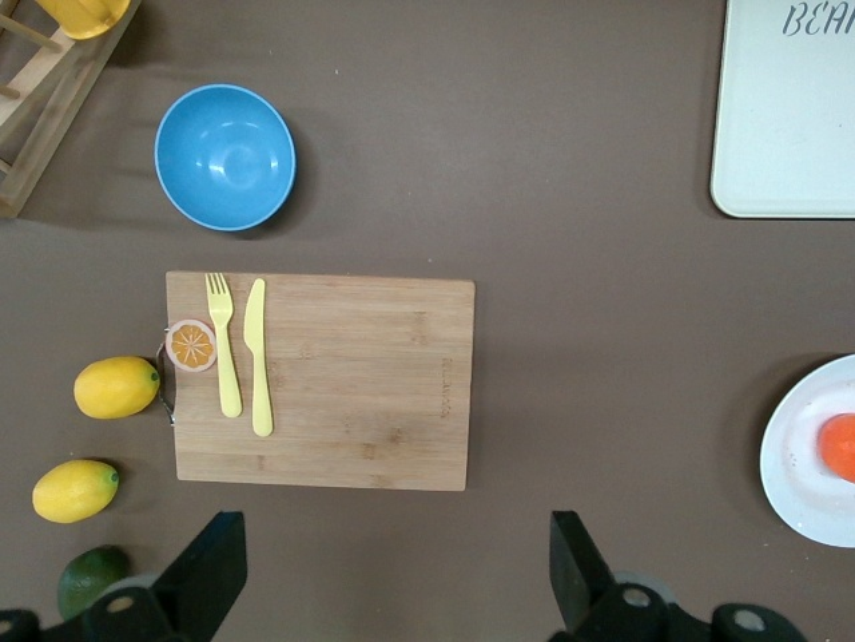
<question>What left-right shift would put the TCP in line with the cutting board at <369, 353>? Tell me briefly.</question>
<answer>Best guess: 5.8 centimetres left.</answer>
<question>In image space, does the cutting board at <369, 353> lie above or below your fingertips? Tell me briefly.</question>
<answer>The cutting board at <369, 353> appears above the fingertips in the photo.</answer>
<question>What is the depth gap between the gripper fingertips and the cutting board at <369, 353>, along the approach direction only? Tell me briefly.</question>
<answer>That'd be 39.6 centimetres.</answer>
